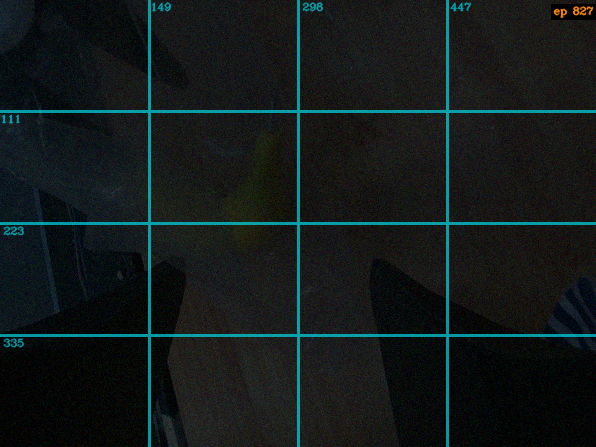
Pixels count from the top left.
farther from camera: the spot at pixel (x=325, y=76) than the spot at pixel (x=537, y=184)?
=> Yes
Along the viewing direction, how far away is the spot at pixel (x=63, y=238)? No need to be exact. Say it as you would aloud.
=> Thirty-six centimetres
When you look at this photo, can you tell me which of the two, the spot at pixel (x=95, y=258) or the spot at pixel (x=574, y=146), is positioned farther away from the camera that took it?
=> The spot at pixel (x=95, y=258)
